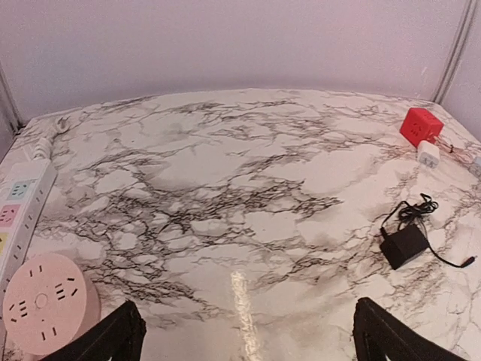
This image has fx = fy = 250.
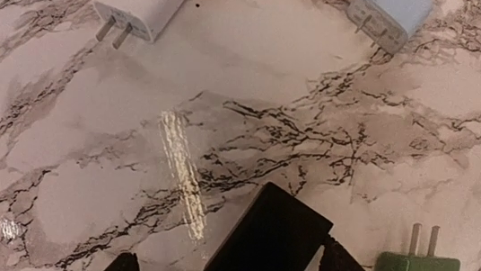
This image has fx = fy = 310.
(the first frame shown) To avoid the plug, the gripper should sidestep left.
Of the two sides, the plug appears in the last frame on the left.
